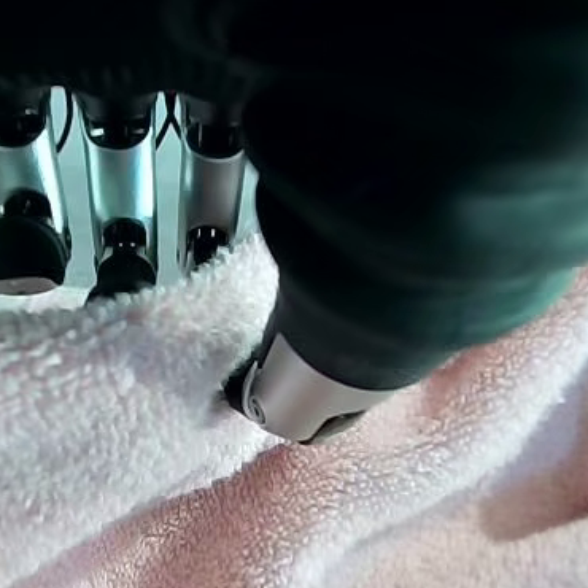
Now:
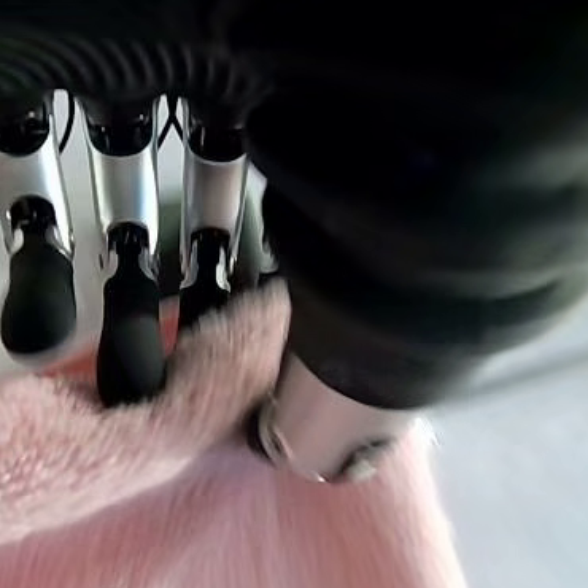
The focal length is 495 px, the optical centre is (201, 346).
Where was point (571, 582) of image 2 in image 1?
out of view
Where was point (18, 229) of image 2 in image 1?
moved
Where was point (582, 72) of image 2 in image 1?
on the gripper
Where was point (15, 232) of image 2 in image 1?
moved
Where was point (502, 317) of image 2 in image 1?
on the gripper
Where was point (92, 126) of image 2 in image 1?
on the gripper
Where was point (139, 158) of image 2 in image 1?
on the gripper
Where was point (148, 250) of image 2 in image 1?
on the gripper
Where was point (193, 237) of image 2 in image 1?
on the gripper
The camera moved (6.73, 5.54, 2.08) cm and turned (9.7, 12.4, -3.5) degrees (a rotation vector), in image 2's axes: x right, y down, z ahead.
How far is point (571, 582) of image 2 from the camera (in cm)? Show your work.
In image 1: out of view, so can't triangulate
Estimated depth ≈ 26.5 cm
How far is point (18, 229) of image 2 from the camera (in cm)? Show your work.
In image 1: it moved, so can't triangulate
Estimated depth ≈ 13.0 cm
